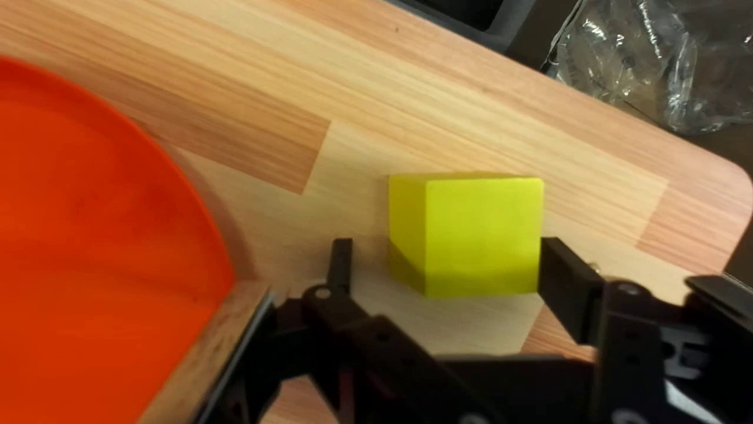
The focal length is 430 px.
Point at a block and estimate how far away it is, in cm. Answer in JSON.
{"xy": [466, 217], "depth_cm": 14.6}
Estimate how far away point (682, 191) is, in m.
0.190
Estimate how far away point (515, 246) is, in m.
0.150
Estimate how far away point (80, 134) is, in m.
0.163
